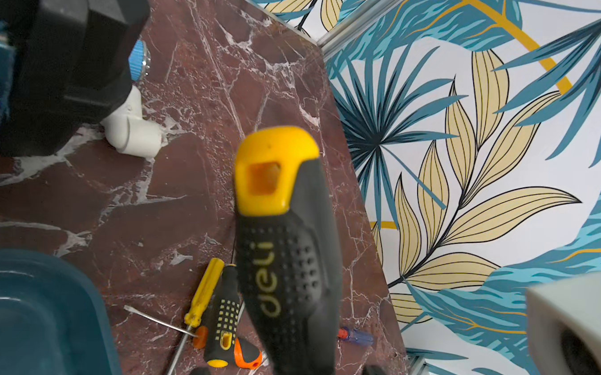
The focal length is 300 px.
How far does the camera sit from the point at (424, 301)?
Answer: Roughly 66.0 centimetres from the viewpoint.
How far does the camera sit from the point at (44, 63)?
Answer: Roughly 13.8 centimetres from the viewpoint.
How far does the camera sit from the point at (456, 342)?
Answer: Roughly 62.0 centimetres from the viewpoint.
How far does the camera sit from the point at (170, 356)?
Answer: Roughly 26.2 centimetres from the viewpoint.
